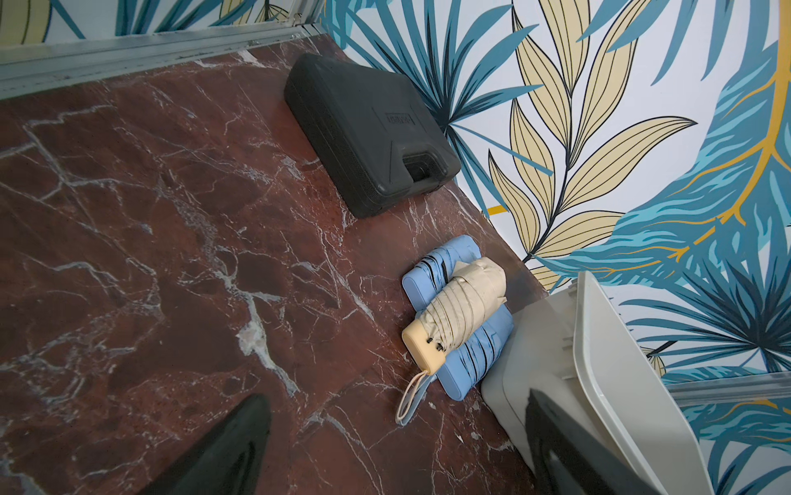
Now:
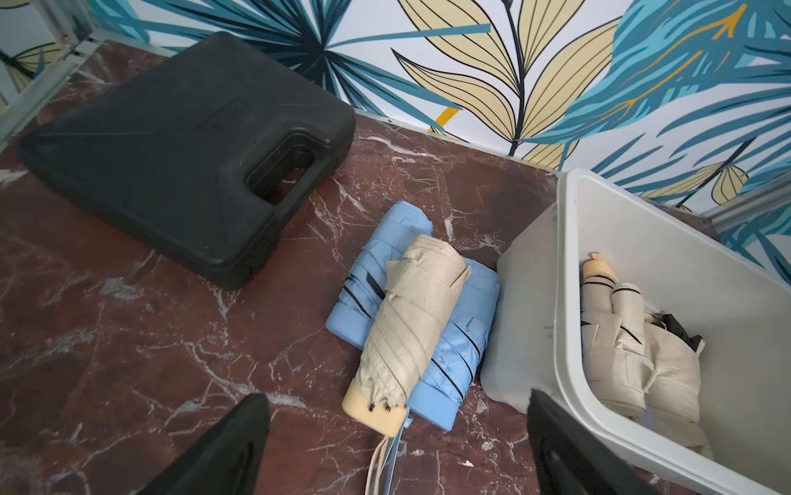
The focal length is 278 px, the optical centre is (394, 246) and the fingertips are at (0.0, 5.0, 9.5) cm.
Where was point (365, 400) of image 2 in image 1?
[425, 333]
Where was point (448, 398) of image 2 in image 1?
[468, 374]
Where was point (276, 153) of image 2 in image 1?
[415, 157]
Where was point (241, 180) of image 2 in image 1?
[401, 156]
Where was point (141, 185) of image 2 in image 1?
[356, 120]
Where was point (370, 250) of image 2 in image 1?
[446, 249]
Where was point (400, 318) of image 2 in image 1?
[464, 294]
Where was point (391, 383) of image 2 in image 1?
[448, 332]
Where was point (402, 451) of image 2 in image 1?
[423, 396]
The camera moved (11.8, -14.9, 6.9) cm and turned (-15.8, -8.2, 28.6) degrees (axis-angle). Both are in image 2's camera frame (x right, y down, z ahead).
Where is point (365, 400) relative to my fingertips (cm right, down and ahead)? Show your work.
In image 1: (425, 333)
Lens distortion: small
With the camera's turn undone = (425, 333) rotated by (15.8, 8.2, -28.6) degrees = (482, 223)
Parallax in y = 223 - 400 = -177 px
Pixels from centre = 223 - 246 = -23 px
Depth = (focal length * move down - pixels from centre * move ahead) / parallax = (278 * (-14.9) - (-23) * 6.9) / (-177) = (-4142.2 - (-158.7)) / (-177) = -3983.5 / (-177) = 22.5 cm
Right of the camera ~ -2.4 cm
Down from the camera ~ 11.7 cm
From the fingertips = (right, down, depth) - fingertips = (-2.4, 11.7, 22.5) - (0.0, 5.0, 9.5) = (-2.4, 6.7, 13.0) cm
Would closing now pinch that exact spot? no
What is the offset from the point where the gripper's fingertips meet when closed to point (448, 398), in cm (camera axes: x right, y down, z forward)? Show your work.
In image 1: (468, 374)
Lens distortion: small
With the camera's turn undone = (468, 374) rotated by (15.8, 8.2, -28.6) degrees = (540, 238)
Parallax in y = 238 - 398 = -160 px
Pixels from centre = 238 - 246 = -8 px
Depth = (focal length * move down - pixels from centre * move ahead) / parallax = (278 * (-14.9) - (-8) * 6.9) / (-160) = (-4142.2 - (-55.2)) / (-160) = -4087 / (-160) = 25.5 cm
Right of the camera ~ 4.9 cm
Down from the camera ~ 13.1 cm
From the fingertips = (right, down, depth) - fingertips = (4.9, 13.1, 25.5) - (0.0, 5.0, 9.5) = (4.9, 8.1, 16.0) cm
Would closing now pinch that exact spot? no
